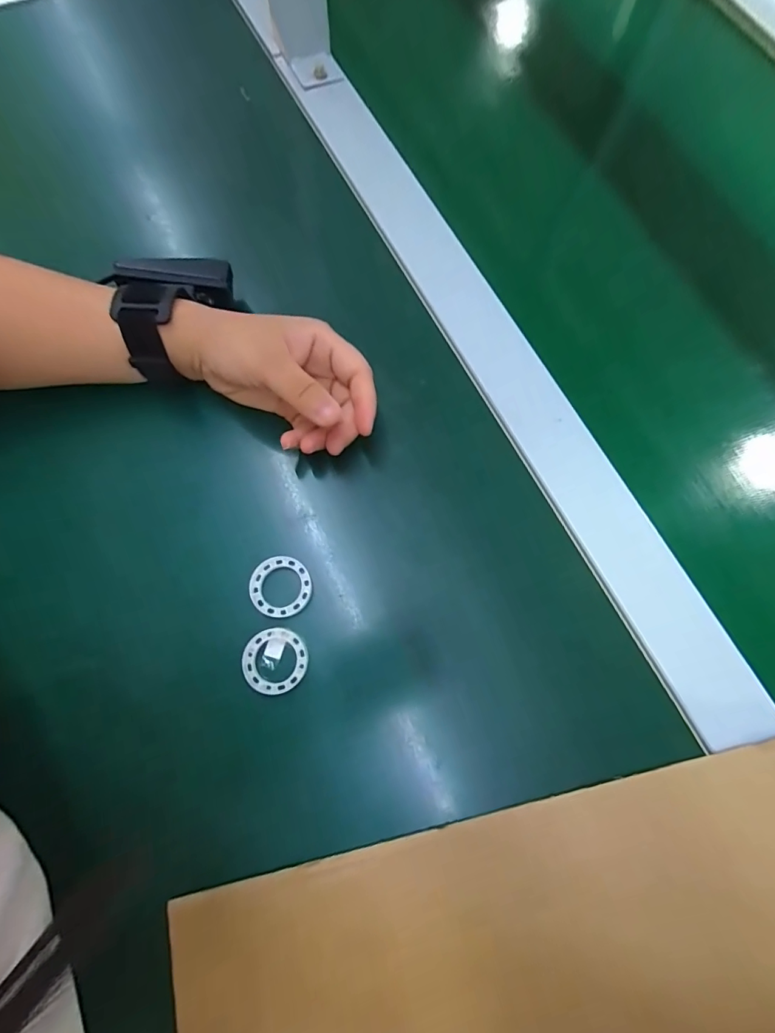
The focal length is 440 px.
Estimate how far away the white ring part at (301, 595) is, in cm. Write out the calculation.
Edges: (279, 555), (279, 620)
Actual span ≈ 3.9 cm
Span in pixels = 620 − 555 = 65 px
Distance from the camera = focal length × actual span / span in pixels = 440 × 3.9 / 65 = 26.4 cm
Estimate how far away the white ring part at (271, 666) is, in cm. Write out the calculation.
Edges: (274, 626), (274, 696)
Actual span ≈ 4.1 cm
Span in pixels = 696 − 626 = 70 px
Distance from the camera = focal length × actual span / span in pixels = 440 × 4.1 / 70 = 25.8 cm
